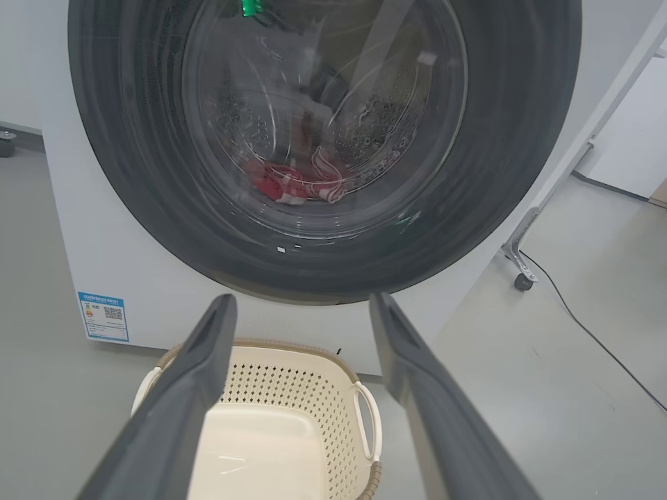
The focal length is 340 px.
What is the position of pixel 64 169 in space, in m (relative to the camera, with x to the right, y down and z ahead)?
(-0.297, -0.089, 0.340)

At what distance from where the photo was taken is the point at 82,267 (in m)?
0.42

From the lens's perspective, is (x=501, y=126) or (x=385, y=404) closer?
(x=501, y=126)

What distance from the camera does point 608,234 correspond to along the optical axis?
193.6cm

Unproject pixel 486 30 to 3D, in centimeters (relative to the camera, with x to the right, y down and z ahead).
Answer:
(13.4, -19.3, 30.6)

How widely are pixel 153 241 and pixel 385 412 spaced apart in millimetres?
473

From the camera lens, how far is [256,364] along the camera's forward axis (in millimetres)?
476

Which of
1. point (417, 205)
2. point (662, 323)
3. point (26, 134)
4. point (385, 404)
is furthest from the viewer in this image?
point (662, 323)

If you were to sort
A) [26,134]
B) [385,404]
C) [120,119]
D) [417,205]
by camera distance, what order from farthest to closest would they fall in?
[26,134], [385,404], [417,205], [120,119]

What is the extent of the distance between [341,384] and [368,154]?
315mm

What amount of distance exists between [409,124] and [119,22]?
30.8 cm

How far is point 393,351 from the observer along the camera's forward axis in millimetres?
79

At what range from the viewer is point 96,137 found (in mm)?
298

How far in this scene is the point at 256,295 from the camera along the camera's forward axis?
0.43 metres

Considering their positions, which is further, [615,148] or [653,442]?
[615,148]

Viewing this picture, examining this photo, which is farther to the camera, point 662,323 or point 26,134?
point 662,323

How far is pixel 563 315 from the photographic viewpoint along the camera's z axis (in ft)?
3.59

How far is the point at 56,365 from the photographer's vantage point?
47.6 cm

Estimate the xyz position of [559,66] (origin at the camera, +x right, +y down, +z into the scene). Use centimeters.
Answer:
(19.7, -16.1, 30.9)

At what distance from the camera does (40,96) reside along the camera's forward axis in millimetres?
296

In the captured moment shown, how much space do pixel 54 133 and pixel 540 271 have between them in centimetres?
143.3

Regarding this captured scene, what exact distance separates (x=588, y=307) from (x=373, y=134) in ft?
3.75

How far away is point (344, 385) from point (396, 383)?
430mm
